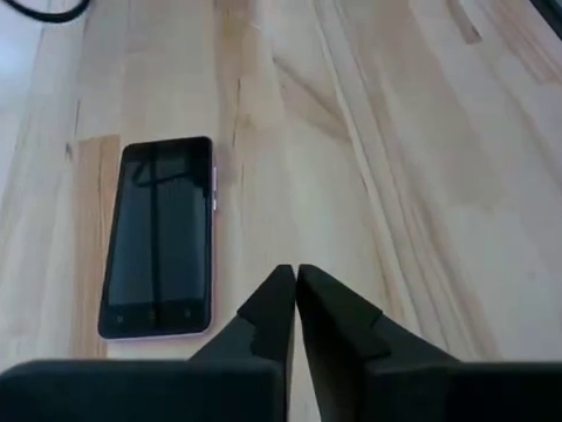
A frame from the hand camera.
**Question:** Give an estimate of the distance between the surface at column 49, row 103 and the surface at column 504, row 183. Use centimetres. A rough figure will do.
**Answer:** Somewhere around 39 cm.

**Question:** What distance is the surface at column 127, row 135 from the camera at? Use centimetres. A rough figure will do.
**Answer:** Maybe 32 cm.

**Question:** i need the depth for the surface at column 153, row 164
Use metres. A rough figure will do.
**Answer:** About 0.29 m from the camera.

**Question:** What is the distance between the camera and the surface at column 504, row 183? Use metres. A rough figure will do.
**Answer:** Roughly 0.28 m.

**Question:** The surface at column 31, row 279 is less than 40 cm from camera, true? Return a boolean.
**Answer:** True

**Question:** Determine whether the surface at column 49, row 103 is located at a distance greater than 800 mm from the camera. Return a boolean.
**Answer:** False

